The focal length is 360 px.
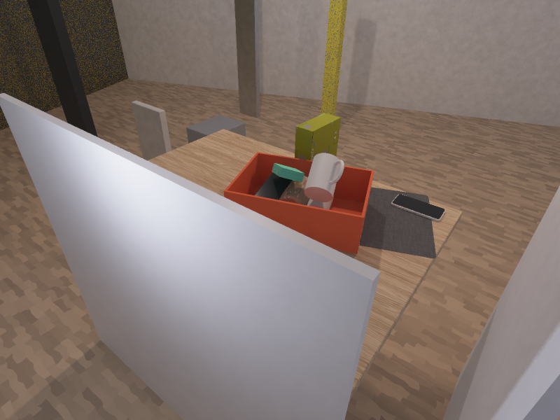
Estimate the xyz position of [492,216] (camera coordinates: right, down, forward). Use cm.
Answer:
(137.8, 4.3, 234.8)

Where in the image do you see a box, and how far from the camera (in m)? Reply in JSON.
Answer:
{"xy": [288, 172], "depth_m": 1.032}

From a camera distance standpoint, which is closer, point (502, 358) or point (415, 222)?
point (502, 358)

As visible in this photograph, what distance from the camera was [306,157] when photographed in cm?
116.5

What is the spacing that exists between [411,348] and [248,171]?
1.05 meters

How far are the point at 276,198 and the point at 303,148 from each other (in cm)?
20.9

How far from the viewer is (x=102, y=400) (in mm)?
1334

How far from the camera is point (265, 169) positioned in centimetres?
121.1

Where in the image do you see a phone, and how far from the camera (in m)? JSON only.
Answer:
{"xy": [273, 187], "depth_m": 1.087}

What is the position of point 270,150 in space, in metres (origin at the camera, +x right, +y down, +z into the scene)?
(-0.039, -0.242, 1.479)

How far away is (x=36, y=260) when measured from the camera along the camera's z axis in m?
1.94

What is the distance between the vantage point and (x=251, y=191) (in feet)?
3.91

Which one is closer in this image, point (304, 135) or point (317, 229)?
point (317, 229)

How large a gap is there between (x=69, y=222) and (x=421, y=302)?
5.003 feet

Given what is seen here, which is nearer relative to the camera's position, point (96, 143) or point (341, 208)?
point (96, 143)

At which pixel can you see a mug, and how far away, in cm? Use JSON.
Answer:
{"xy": [323, 177], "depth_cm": 97.5}

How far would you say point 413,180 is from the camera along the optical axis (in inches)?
106.79

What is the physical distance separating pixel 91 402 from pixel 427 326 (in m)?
1.40

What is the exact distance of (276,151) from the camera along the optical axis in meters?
1.48

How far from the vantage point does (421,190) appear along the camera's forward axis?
259.8cm
